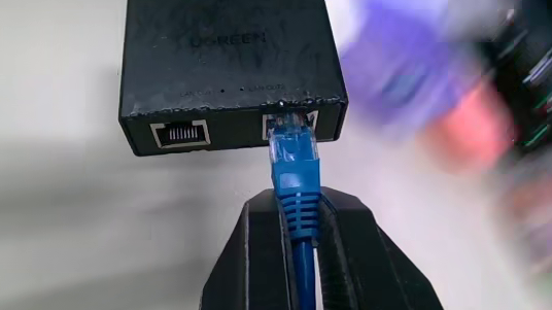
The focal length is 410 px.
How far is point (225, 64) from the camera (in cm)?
10.9
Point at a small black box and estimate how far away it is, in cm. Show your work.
Pixel: (221, 57)
Edge pixels: (122, 74), (337, 58)
Size in the image = √((337 − 122)² + (74 − 58)²) = 216 px
Real size ≈ 5.8 cm
Distance = focal length × real size ÷ size in the image = 410 × 5.8 ÷ 216 = 11.0 cm
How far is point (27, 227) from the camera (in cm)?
12.8
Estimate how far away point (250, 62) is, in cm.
10.9
